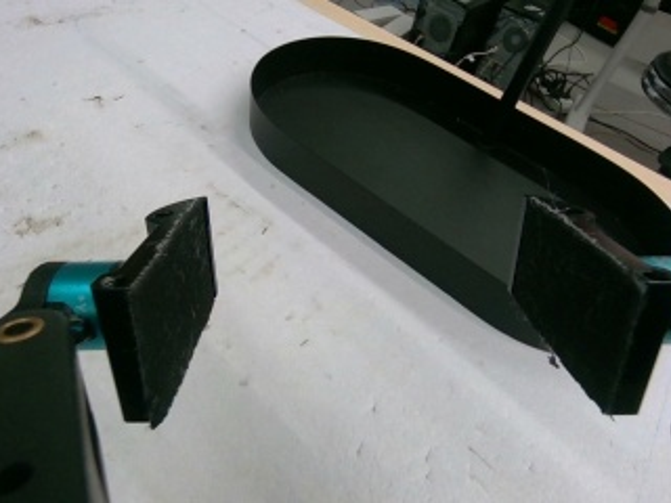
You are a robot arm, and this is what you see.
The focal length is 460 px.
what depth is the tray at pixel column 386, row 210 at
(in centimetres) Reply in plain English.
The camera is separated from the tray at pixel column 386, row 210 by 23.9 cm.
Give me the range from the camera to pixel column 175, row 45. (in centimetres) Reply in plain English.
The camera is separated from pixel column 175, row 45 by 36.1 cm.
Compare the depth of pixel column 558, row 189 and pixel column 573, row 72. Which is farther? Reply in plain English.
Between pixel column 558, row 189 and pixel column 573, row 72, the one lying at greater depth is pixel column 573, row 72.
So how far away from us is pixel column 433, row 164 in this picture? (in centimetres) Reply in plain English.
The distance from the camera to pixel column 433, row 164 is 31.4 cm.
Need the camera-distance difference: pixel column 655, row 166 minus pixel column 567, row 430. (in centimetres) Reply in plain English.
The additional distance from the camera to pixel column 655, row 166, beyond pixel column 567, row 430, is 132.9 cm.
Quick one: depth of pixel column 89, row 133? (in centimetres) Reply in plain English.
The range from the camera to pixel column 89, row 133 is 27.4 cm.
Measure pixel column 89, row 133 to the tray at pixel column 386, row 210, straight line. (in centimetres) Reply in plain English.
A string stretched from pixel column 89, row 133 to the tray at pixel column 386, row 210 would measure 18.8 cm.
